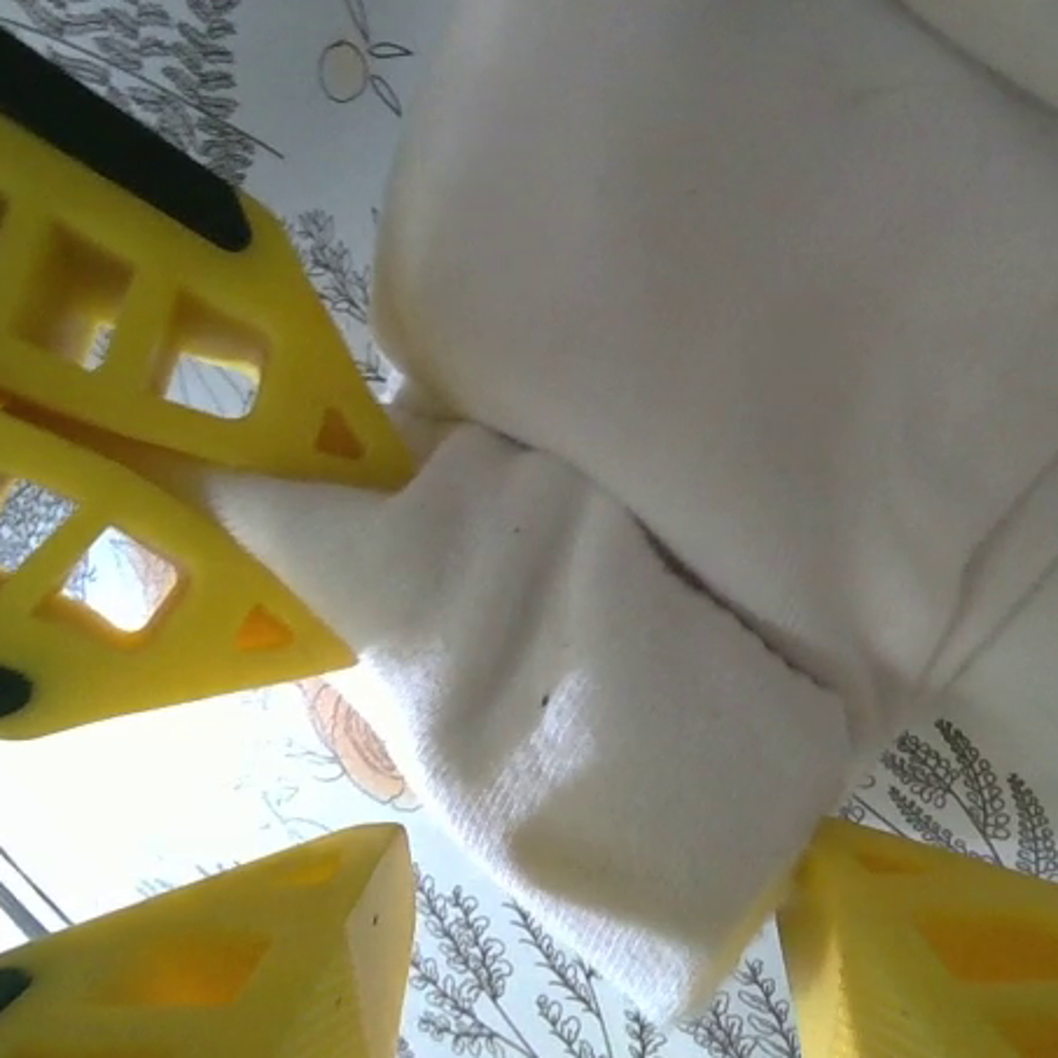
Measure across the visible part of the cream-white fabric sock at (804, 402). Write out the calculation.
True size: about 8.5 cm
Opposite edges: (422, 84), (1029, 589)
Size in pixels = sqrt((1029 - 422)^2 + (589 - 84)^2) = 790 px
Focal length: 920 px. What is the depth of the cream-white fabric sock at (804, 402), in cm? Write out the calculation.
Distance from the camera = focal length * true size / size in pixels = 920 * 8.5 / 790 = 9.9 cm
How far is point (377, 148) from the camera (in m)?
0.12
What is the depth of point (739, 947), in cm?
8.3
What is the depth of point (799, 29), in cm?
9.0
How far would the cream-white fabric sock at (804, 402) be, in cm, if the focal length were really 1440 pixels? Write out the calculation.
Distance from the camera = focal length * true size / size in pixels = 1440 * 8.5 / 790 = 15.5 cm
